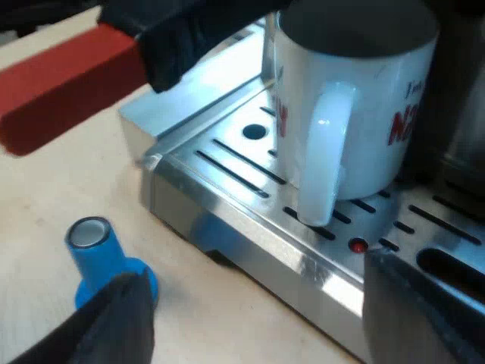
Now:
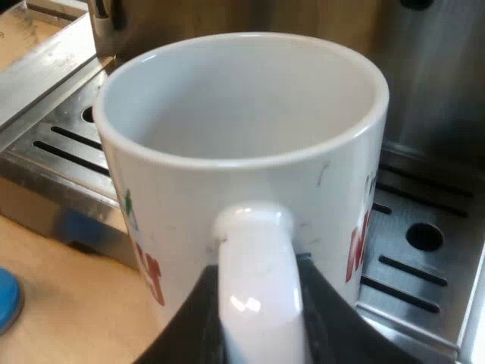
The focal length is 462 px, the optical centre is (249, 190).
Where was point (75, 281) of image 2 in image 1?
[206, 289]
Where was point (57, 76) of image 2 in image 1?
[222, 91]
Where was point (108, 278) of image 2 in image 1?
[237, 294]
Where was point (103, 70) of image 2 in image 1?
[264, 90]
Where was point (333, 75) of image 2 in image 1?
out of view
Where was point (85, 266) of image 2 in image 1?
[217, 276]
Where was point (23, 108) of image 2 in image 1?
[187, 116]
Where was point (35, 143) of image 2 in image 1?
[195, 152]
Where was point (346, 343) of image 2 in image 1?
on the gripper
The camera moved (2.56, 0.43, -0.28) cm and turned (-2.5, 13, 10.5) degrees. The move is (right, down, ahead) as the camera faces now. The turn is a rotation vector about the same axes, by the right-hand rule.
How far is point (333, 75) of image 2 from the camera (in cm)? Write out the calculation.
In image 1: out of view, so can't triangulate
Depth ~ 15.2 cm
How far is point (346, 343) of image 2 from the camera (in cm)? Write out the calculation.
In image 1: it moves with the camera, so can't triangulate
Depth ~ 7.3 cm
